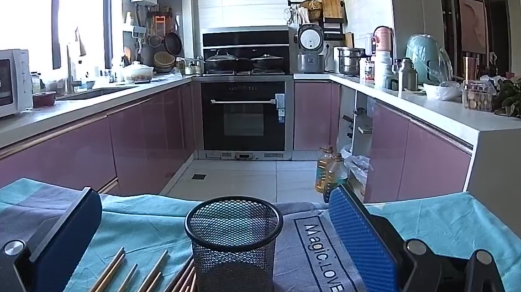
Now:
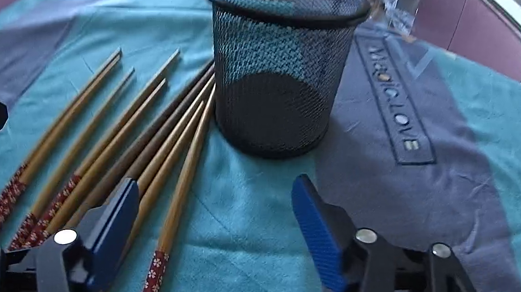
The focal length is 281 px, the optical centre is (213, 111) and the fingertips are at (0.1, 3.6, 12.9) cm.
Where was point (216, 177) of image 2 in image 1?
out of view
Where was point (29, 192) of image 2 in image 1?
out of view
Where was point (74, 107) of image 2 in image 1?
[98, 289]
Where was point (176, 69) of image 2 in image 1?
[167, 264]
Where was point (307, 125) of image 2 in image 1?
out of view
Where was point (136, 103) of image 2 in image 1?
[144, 289]
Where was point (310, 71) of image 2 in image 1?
[257, 261]
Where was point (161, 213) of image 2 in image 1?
out of view
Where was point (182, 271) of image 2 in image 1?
out of view
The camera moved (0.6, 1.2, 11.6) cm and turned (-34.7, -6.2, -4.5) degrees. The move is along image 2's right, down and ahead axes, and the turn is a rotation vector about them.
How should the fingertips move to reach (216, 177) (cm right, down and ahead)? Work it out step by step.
Match in image 1: out of view, so can't triangulate
Estimated depth ≈ 16.0 cm
Right of the camera = (x - centre x) · depth / focal length = (216 - 213) · 16.0 / 281 = 0.2 cm
Down from the camera = (y - centre y) · depth / focal length = (177 - 111) · 16.0 / 281 = 3.8 cm
From the fingertips = (right, down, depth) - fingertips = (0.2, 3.8, 16.0) - (0.1, 3.6, 12.9) = (0.1, 0.2, 3.1) cm
Would closing now pinch that exact spot? no
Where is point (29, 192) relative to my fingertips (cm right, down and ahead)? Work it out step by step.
Match in image 1: out of view, so can't triangulate
Estimated depth ≈ 14.6 cm
Right of the camera ≈ -11.7 cm
Down from the camera ≈ 5.2 cm
From the fingertips = (right, down, depth) - fingertips = (-11.7, 5.2, 14.6) - (0.1, 3.6, 12.9) = (-11.8, 1.6, 1.7) cm
Would closing now pinch that exact spot? no
